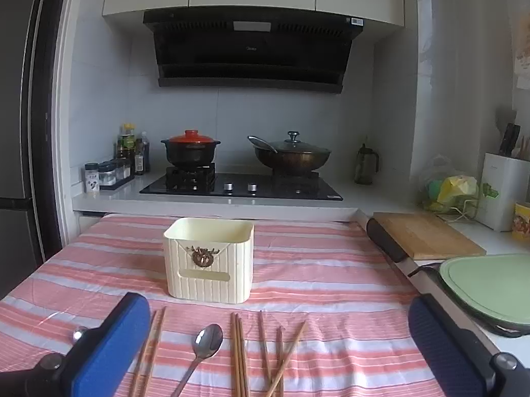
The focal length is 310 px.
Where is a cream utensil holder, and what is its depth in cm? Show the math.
Position in the image: (208, 255)
Edge pixels: (165, 258), (252, 262)
Apparent span = √((252 − 165)² + (262 − 258)²) = 87 px
True span ≈ 15.6 cm
Depth = focal length × true span ÷ apparent span = 310 × 15.6 ÷ 87 = 55.6 cm
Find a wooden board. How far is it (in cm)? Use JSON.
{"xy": [426, 239], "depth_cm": 70.1}
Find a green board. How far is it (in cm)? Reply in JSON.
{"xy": [503, 287], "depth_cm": 47.0}
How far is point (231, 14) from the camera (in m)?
1.03
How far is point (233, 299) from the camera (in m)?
0.55
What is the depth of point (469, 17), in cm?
86.7
